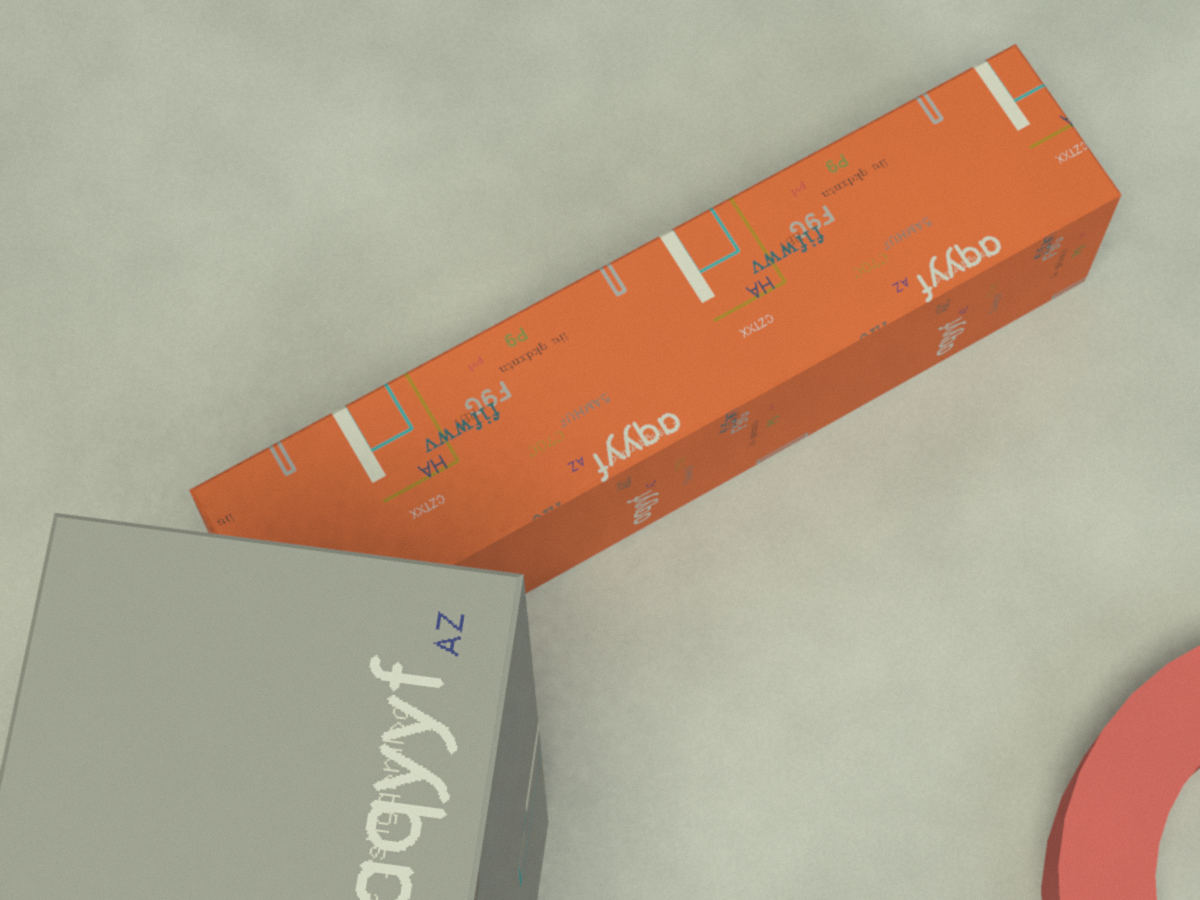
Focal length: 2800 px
| lens-to-box at (700,344) distance | 57.0cm. |
| more remote of the surface at (861,330) and the surface at (438,594) | The surface at (861,330). |
| the surface at (37,576) camera depth | 60.5cm. |
| lens-to-surface at (731,390) distance | 56.7cm. |
| the surface at (1087,436) observed depth | 61.5cm. |
